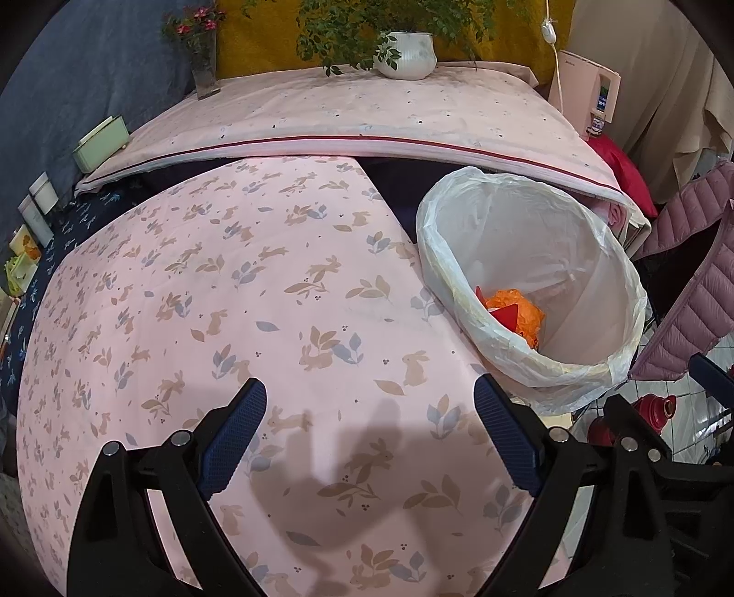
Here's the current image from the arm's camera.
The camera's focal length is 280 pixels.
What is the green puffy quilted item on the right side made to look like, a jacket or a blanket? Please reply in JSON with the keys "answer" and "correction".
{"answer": "It looks like a puffy quilted garment, such as a jacket", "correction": "It is dusty pink-purple, not green"}

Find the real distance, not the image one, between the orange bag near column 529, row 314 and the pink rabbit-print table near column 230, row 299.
Around 13.9 in.

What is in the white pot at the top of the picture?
A leafy green plant

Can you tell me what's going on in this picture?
Two black gripper jaws with dark blue pads reach over a pink cloth printed with rabbits and leaves, next to a lined bin with something orange and red in it, with plants on a pink-covered surface behind.

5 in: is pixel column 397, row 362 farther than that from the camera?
yes

